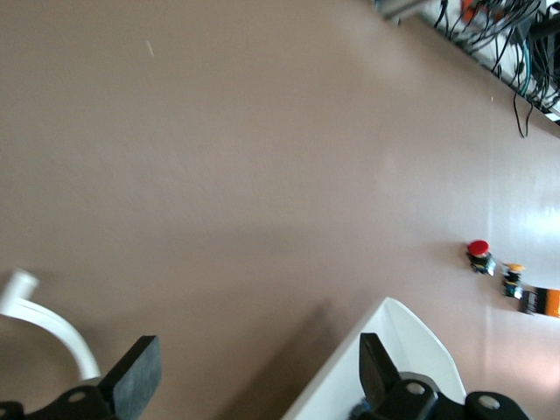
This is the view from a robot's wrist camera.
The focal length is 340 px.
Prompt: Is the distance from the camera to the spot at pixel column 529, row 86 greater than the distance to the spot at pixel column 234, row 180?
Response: Yep.

